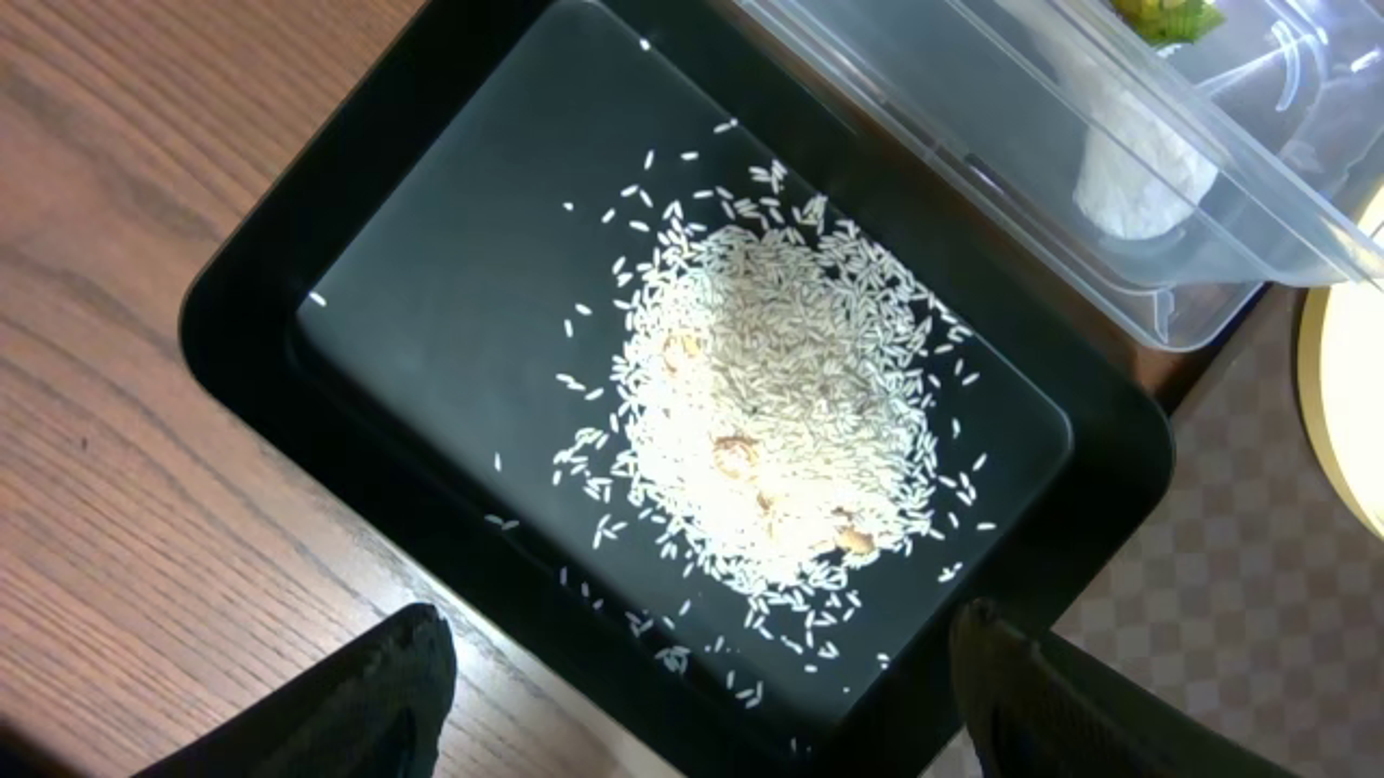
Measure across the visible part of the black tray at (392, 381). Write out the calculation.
Real size ~ 19.4 cm
Edges: (491, 617), (879, 142)
Size in pixels = sqrt((879 - 491)**2 + (617 - 142)**2) = 613 px
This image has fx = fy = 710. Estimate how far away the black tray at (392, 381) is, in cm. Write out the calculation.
Distance = focal length * real size / size in pixels = 710 * 19.4 / 613 = 22.5 cm
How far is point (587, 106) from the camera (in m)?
0.244
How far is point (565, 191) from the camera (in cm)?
24.6
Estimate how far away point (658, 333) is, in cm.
24.8
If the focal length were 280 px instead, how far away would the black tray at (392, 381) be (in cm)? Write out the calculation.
Distance = focal length * real size / size in pixels = 280 * 19.4 / 613 = 8.9 cm
